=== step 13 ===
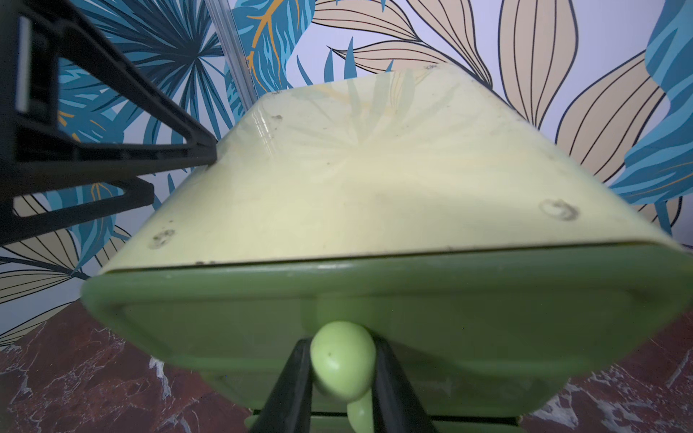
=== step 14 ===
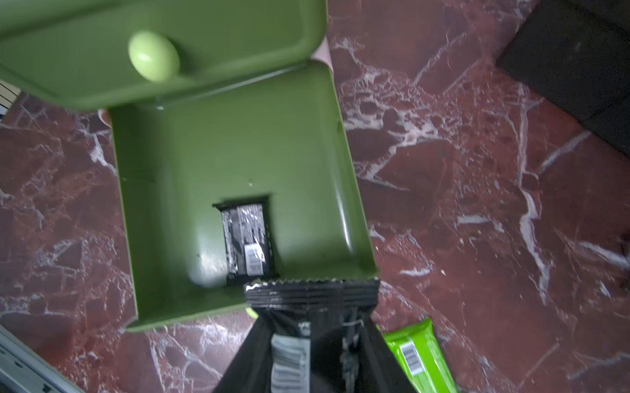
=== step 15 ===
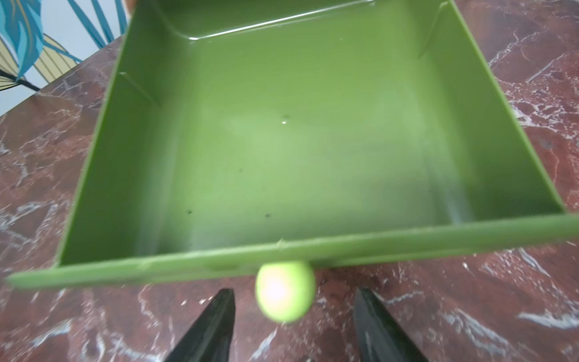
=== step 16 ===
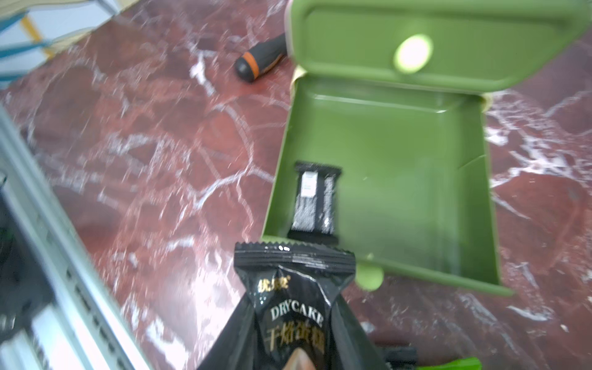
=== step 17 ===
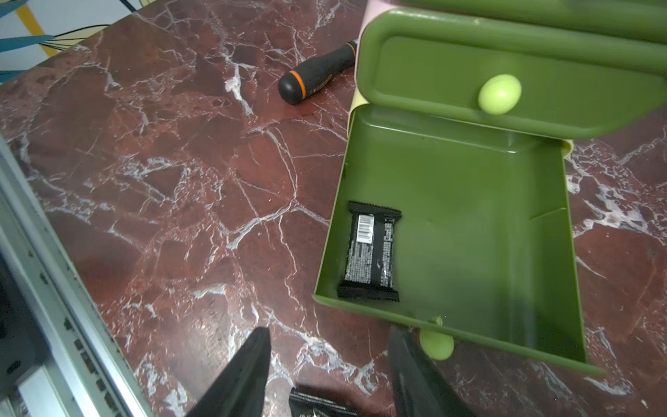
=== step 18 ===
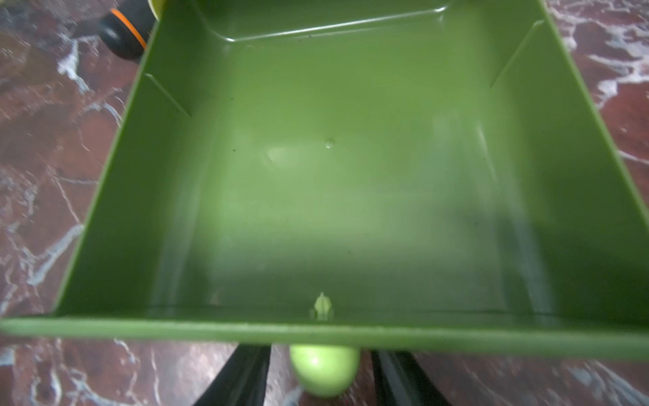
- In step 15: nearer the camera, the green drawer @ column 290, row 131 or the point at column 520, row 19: the green drawer @ column 290, row 131
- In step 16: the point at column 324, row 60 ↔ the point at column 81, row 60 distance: 428 mm
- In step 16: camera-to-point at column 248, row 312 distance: 76 mm
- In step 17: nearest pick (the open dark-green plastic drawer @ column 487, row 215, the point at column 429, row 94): the point at column 429, row 94
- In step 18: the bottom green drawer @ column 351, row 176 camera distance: 129 mm
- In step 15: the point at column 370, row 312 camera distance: 79 mm
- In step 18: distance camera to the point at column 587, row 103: 83 mm
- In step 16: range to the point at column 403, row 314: 206 mm
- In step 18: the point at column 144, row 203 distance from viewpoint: 114 mm
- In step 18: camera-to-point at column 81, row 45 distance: 241 mm
